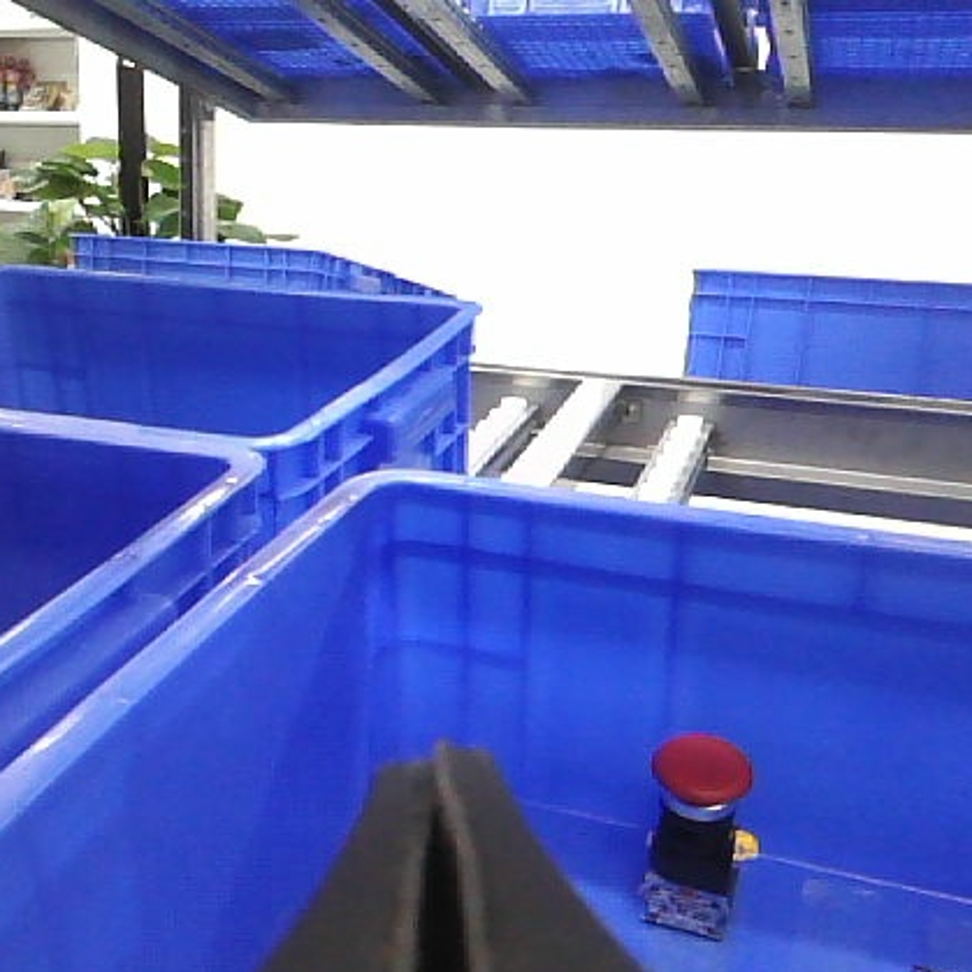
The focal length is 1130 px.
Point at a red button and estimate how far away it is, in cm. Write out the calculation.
Location: (699, 773)
Endpoints: (653, 770), (752, 770)
Size in pixels = 752 − 653 = 99 px
Physical size ≈ 3.6 cm
Depth = focal length × physical size ÷ size in pixels = 1130 × 3.6 ÷ 99 = 41.1 cm
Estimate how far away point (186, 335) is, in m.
0.855
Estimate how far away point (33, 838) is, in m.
0.285
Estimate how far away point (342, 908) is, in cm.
8.5
